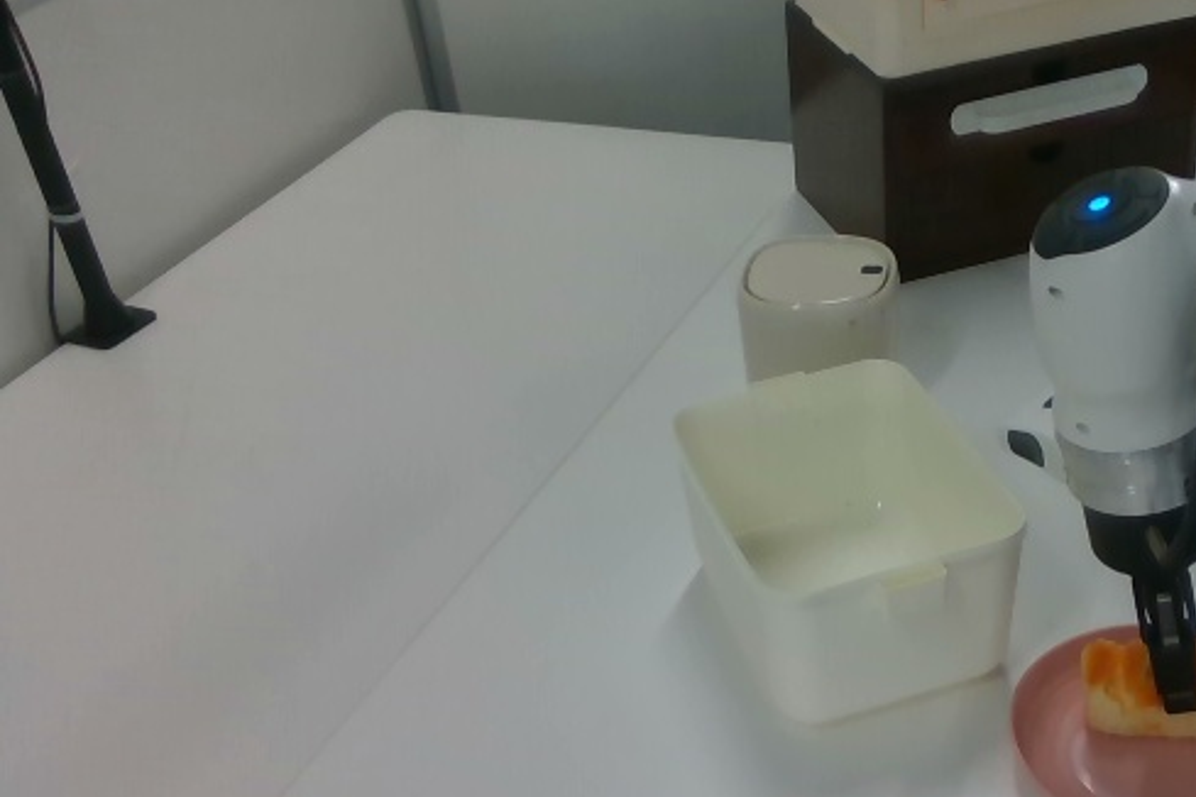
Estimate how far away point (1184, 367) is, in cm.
77.6
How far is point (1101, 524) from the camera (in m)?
0.856
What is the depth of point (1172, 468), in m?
0.806
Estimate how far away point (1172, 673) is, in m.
0.879
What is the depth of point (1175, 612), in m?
0.877
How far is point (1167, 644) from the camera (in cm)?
85.9
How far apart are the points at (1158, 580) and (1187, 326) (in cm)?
17.0
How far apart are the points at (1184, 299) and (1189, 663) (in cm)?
23.1
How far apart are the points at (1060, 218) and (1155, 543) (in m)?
0.204
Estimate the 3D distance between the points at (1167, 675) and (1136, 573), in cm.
6.7
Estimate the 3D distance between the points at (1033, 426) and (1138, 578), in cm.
10.8
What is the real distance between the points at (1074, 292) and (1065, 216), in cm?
4.1
